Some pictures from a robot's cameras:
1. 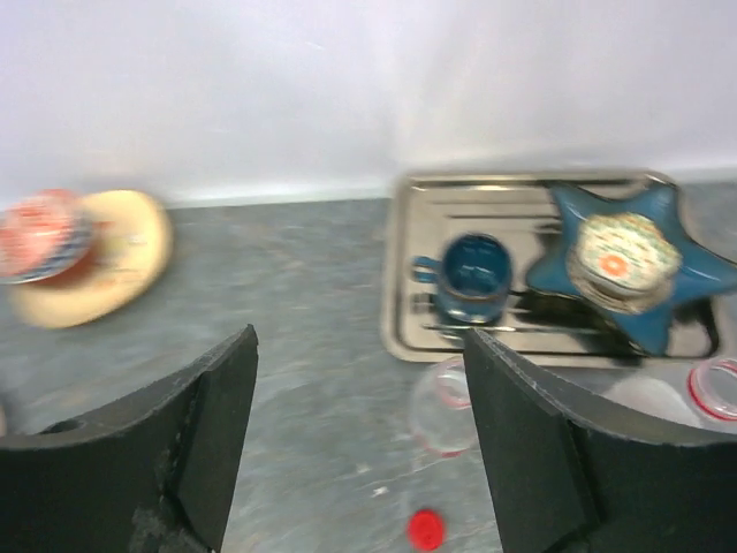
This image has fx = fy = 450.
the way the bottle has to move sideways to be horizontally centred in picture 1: left.
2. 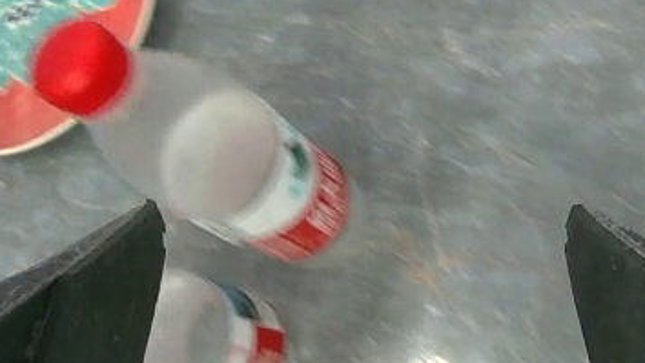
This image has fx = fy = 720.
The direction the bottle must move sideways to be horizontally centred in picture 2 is right.
